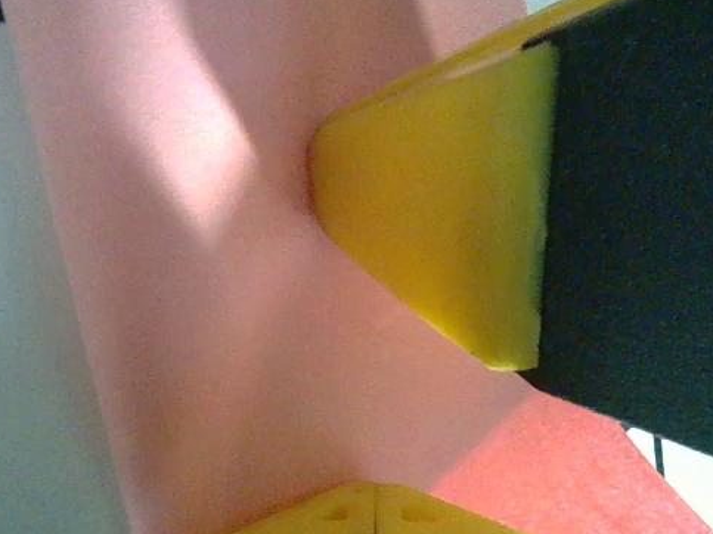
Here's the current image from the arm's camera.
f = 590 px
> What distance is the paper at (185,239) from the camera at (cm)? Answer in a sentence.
In camera coordinates, the paper at (185,239) has a depth of 7.5 centimetres.
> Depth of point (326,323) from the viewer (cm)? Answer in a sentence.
Looking through the camera, point (326,323) is about 8.8 centimetres away.
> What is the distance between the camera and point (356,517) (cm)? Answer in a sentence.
The range from the camera to point (356,517) is 7.7 centimetres.
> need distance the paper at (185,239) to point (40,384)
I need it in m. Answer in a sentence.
The paper at (185,239) and point (40,384) sit about 0.024 metres from each other.
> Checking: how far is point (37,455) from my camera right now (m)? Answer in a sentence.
The camera sees point (37,455) at a depth of 0.065 metres.
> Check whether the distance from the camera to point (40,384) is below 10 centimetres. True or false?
True.
